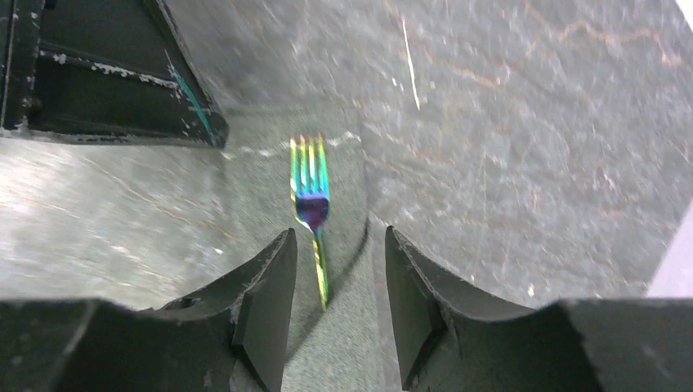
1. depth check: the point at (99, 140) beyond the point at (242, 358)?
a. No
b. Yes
b
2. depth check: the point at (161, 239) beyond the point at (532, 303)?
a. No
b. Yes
a
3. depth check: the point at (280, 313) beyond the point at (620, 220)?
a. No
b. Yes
a
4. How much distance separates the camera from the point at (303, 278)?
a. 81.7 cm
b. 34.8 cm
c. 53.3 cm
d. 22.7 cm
d
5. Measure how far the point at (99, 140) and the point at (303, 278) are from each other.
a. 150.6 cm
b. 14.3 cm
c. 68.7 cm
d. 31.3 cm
b
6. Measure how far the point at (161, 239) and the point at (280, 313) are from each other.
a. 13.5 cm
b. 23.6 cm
a
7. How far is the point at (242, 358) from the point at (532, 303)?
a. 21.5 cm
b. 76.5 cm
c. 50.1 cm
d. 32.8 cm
d
